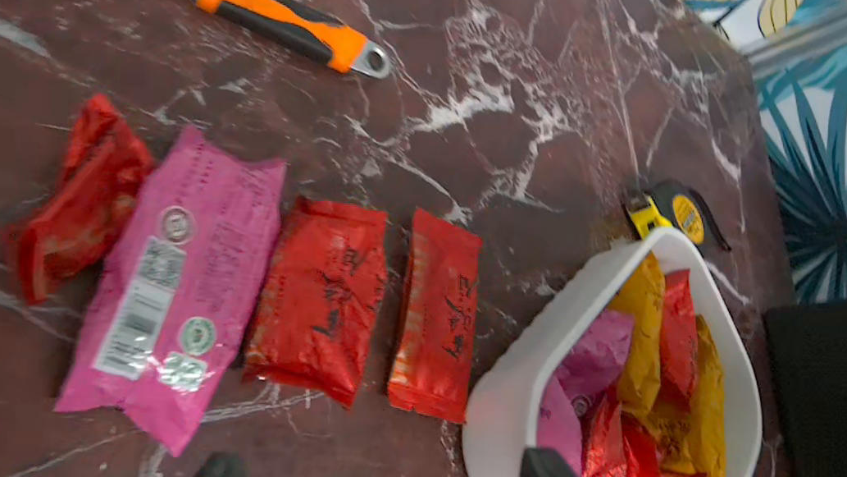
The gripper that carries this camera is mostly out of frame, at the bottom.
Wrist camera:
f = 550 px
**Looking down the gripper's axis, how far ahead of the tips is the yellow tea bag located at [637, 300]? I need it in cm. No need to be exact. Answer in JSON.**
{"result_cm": 23}

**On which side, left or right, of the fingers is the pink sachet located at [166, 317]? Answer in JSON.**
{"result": "left"}

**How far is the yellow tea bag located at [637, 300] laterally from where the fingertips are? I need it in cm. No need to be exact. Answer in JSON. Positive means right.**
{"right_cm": 17}

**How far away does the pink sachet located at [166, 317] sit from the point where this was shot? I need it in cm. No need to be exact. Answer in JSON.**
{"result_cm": 22}

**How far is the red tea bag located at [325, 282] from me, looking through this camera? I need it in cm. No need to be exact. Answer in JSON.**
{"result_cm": 26}

